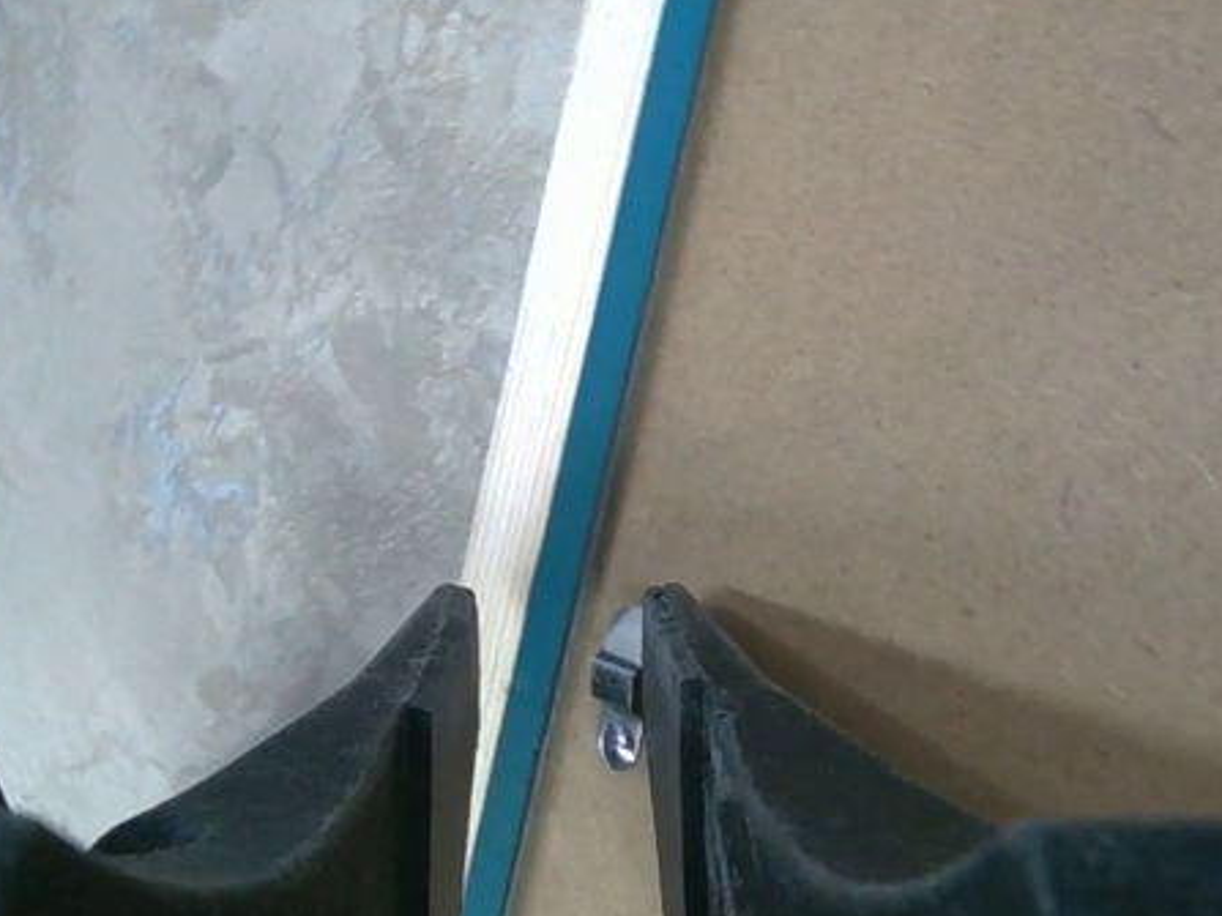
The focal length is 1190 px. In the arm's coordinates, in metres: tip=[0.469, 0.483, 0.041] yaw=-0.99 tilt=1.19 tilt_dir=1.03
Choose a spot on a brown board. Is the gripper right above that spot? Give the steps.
Brown board: pixel (1168, 460)
Spot straight below the gripper: (664, 607)
Offset right in the image ≈ 0.068 m
Offset up in the image ≈ 0.014 m
Image right, in the arm's axes = (cos(yaw), sin(yaw)) = (cos(-0.99), sin(-0.99)) = (0.549, -0.836)
Image up, in the arm's axes = (-sin(yaw), cos(yaw)) = (0.836, 0.549)
Move = offset right × image right + offset up × image up = 0.068 × (0.549, -0.836) + 0.014 × (0.836, 0.549) = (0.049, -0.049) m
Goal = tip + move = (0.469, 0.483) + (0.049, -0.049) = (0.518, 0.434) m
Length of the move = √(0.049² + (-0.049)²) = 0.069 m
Lined up (within 0.02 m)? 0.069 ≥ 0.02, so no
